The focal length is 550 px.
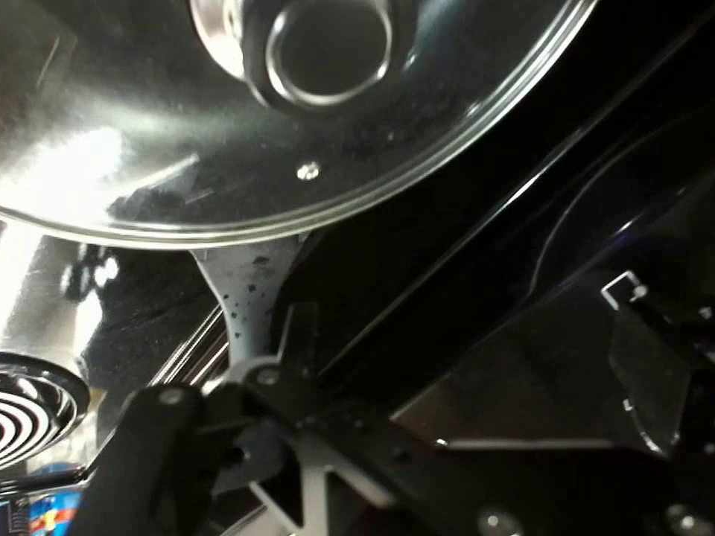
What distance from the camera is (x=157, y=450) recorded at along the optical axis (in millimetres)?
92

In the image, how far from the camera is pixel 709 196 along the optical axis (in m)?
0.21

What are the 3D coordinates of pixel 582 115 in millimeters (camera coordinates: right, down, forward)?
(110, -75, 265)

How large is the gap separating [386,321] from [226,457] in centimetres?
24.6

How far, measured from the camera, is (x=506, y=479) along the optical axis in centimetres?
8.7

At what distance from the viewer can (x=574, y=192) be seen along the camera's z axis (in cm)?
27.6

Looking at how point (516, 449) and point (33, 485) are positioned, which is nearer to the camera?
point (516, 449)

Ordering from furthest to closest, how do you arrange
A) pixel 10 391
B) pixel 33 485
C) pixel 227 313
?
pixel 33 485 → pixel 10 391 → pixel 227 313

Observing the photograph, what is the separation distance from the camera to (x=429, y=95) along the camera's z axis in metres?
0.25

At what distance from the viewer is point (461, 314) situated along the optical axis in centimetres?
31.4

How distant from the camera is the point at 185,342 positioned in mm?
476

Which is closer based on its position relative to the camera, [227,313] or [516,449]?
[516,449]

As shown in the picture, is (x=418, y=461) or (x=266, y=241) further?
(x=266, y=241)

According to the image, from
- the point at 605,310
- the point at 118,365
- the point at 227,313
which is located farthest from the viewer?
the point at 118,365

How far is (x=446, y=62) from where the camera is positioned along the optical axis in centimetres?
24.3

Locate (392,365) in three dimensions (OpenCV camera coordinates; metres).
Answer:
(0.023, 0.062, 0.346)

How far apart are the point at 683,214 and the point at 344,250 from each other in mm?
185

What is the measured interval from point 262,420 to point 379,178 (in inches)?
7.44

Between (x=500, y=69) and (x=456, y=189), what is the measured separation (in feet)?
0.24

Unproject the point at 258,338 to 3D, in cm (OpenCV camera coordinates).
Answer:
(-6.0, 4.3, 33.2)

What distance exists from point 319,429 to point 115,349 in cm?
40.6

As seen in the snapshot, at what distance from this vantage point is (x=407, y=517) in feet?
0.24
